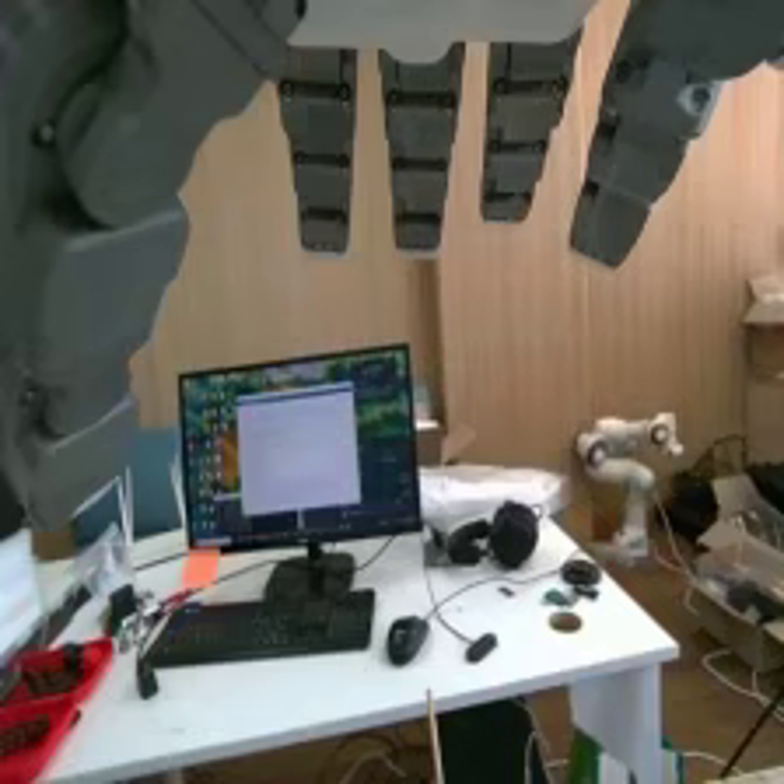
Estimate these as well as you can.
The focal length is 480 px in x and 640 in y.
(1) The monitor, length end to end in mm? Just the number.
Solution: 536
